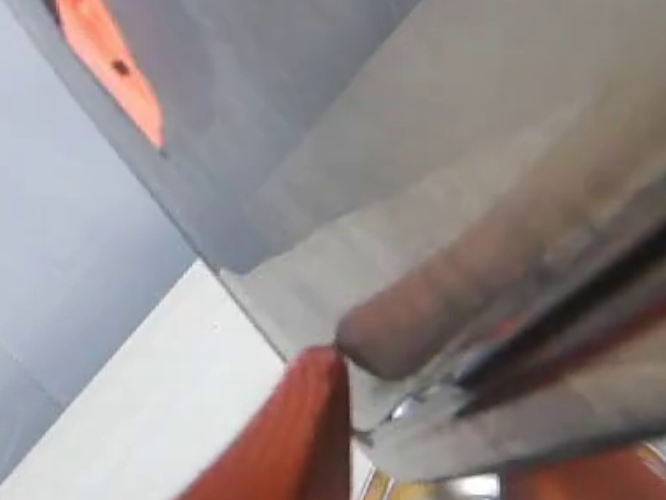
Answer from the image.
From the camera's point of view, is point (602, 495) or point (154, 354) farther away? -> Point (154, 354).
What is the depth value of point (58, 166)? Round it. -> 65 cm.
What is the depth value of point (252, 340)? Round it. -> 63 cm.
Work out how far point (58, 413) is from the camera's viewpoint. Round it. -> 69 cm.
